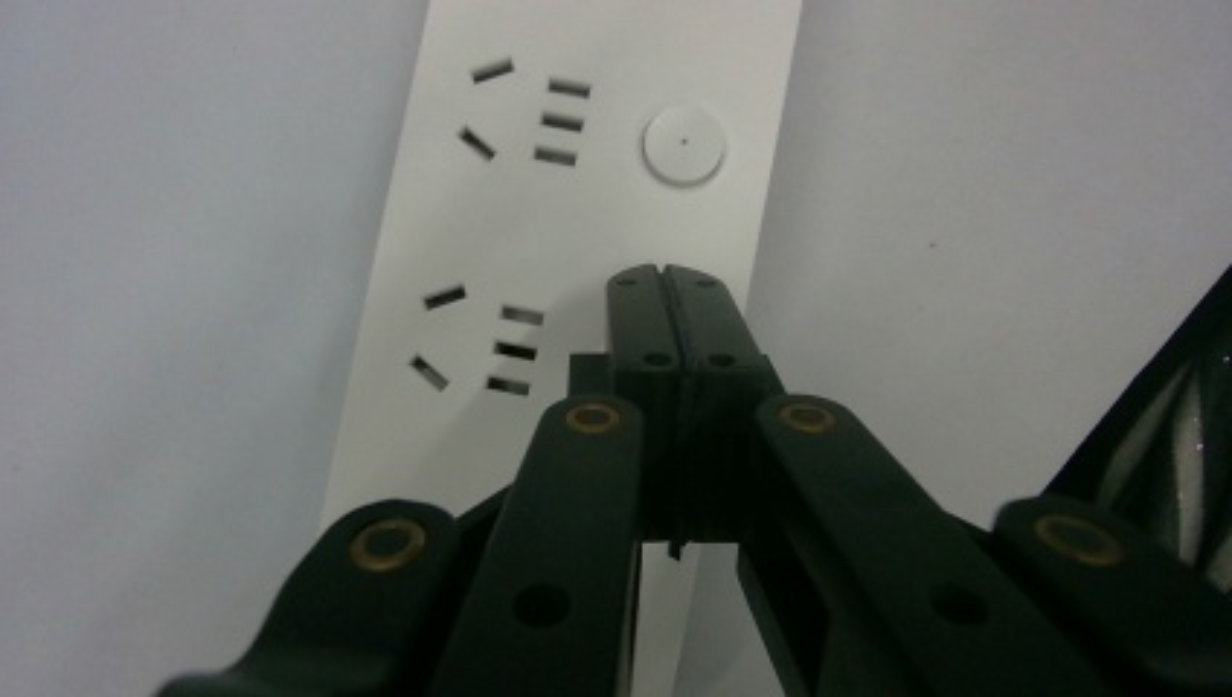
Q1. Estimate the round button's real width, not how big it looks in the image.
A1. 15 millimeters.

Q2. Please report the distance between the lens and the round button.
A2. 118 millimeters.

